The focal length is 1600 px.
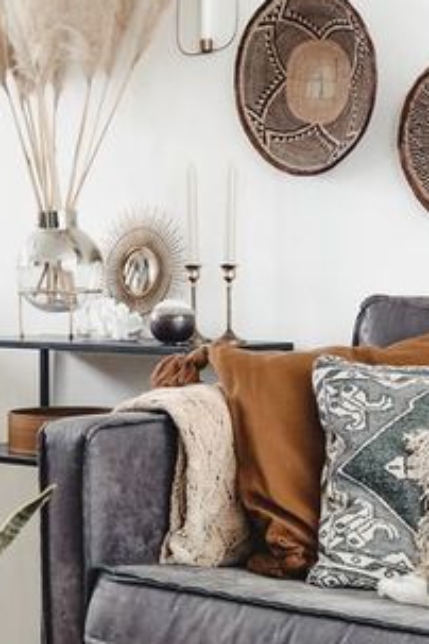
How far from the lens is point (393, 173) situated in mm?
3326

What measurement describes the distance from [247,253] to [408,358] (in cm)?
85

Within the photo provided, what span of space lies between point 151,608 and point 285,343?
111 centimetres

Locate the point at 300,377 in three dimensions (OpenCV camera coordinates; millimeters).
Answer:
(148, 95, 2758)

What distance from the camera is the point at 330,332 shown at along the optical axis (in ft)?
11.3

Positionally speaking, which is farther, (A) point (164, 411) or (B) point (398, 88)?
(B) point (398, 88)

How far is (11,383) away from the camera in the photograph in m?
3.99

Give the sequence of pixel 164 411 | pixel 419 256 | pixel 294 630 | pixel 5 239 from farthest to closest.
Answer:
pixel 5 239
pixel 419 256
pixel 164 411
pixel 294 630

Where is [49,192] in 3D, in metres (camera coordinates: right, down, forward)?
(-0.38, -0.30, 3.74)

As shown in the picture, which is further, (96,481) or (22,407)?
(22,407)

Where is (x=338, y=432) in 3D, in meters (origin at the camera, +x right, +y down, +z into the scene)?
(0.20, 0.18, 2.63)

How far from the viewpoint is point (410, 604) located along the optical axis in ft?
7.69

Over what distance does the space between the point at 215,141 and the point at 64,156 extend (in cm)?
42

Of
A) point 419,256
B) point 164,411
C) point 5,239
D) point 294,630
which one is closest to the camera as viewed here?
point 294,630

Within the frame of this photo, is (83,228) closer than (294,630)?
No

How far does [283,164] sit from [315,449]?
0.90 m

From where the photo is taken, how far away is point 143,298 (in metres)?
3.68

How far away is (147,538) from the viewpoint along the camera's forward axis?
261 centimetres

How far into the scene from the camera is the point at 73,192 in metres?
3.78

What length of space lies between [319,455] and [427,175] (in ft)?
2.56

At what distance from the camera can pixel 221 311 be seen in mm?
3590

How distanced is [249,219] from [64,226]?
0.43 m

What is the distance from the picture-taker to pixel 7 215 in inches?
155
